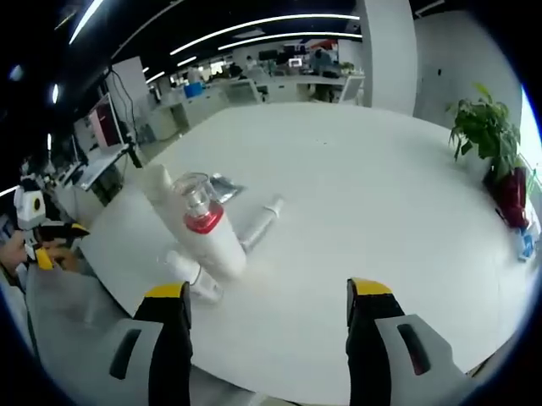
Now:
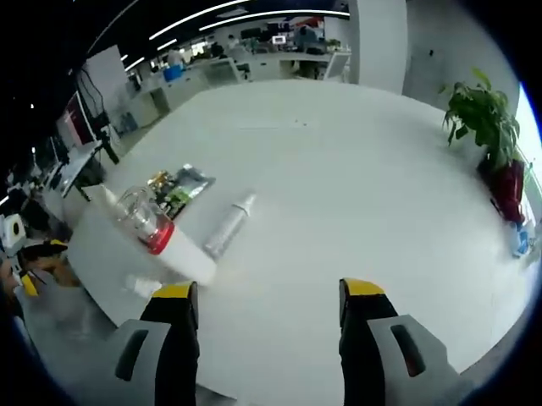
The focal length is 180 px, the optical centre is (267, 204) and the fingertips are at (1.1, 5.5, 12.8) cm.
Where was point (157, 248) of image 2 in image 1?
[206, 227]
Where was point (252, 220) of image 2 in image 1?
[280, 222]
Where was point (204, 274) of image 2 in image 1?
[237, 266]
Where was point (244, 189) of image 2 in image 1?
[272, 193]
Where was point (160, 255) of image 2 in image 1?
[207, 236]
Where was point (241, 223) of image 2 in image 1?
[270, 224]
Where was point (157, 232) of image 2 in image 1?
[208, 214]
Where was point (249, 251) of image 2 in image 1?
[277, 248]
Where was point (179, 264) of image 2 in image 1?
[220, 249]
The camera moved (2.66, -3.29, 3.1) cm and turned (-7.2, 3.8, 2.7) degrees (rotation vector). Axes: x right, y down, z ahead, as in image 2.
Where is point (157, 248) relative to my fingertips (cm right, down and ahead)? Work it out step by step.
In image 1: (206, 227)
Lens distortion: too large to triangulate
Estimated depth ~ 13.4 cm
Right of the camera ~ -9.7 cm
Down from the camera ~ 3.9 cm
Offset = (right, down, depth) - fingertips = (-9.7, 3.9, 13.4) - (1.1, 5.5, 12.8) = (-10.8, -1.6, 0.6) cm
Between the fingers? no
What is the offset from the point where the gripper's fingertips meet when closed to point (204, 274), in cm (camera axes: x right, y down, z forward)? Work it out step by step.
In image 1: (237, 266)
Lens distortion: too large to triangulate
Estimated depth ~ 20.5 cm
Right of the camera ~ -8.0 cm
Down from the camera ~ 8.9 cm
Offset = (right, down, depth) - fingertips = (-8.0, 8.9, 20.5) - (1.1, 5.5, 12.8) = (-9.1, 3.4, 7.7) cm
Between the fingers? no
